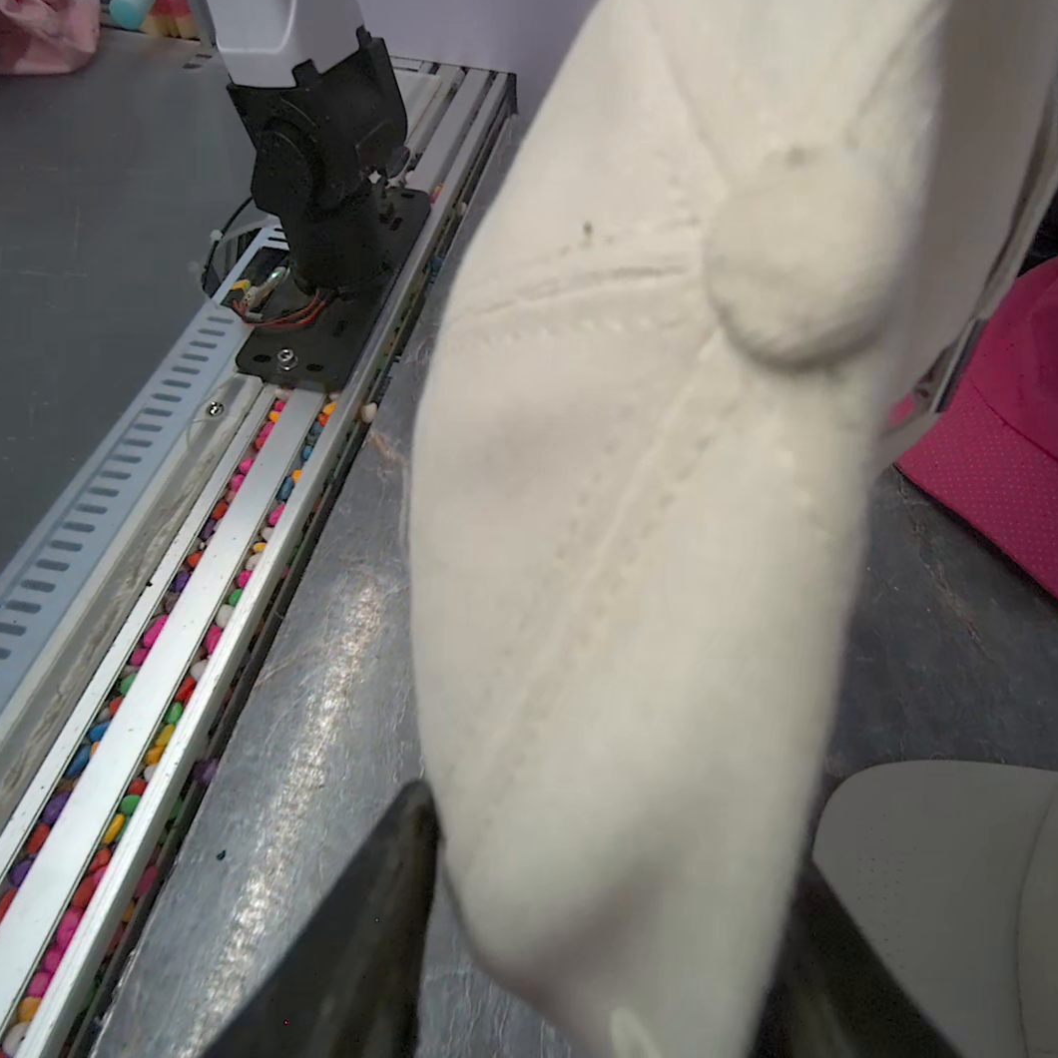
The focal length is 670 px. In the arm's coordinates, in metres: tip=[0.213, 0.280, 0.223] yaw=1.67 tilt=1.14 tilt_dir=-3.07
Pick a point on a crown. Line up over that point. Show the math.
Crown: pixel (647, 482)
Where the gripper would land: (546, 948)
Offset right in the image ≈ 0.003 m
Offset up in the image ≈ 0.016 m
Image right, in the arm's axes = (cos(yaw), sin(yaw)) = (cos(1.67), sin(1.67)) = (-0.099, 0.995)
Image up, in the arm's axes = (-sin(yaw), cos(yaw)) = (-0.995, -0.099)
Move = offset right × image right + offset up × image up = 0.003 × (-0.099, 0.995) + 0.016 × (-0.995, -0.099) = (-0.016, 0.001) m
Target = tip + move = (0.213, 0.280) + (-0.016, 0.001) = (0.197, 0.281) m
Distance to move = √((-0.016)² + 0.001²) = 0.016 m
Already lined up (within 0.02 m)? 0.016 < 0.02, so yes
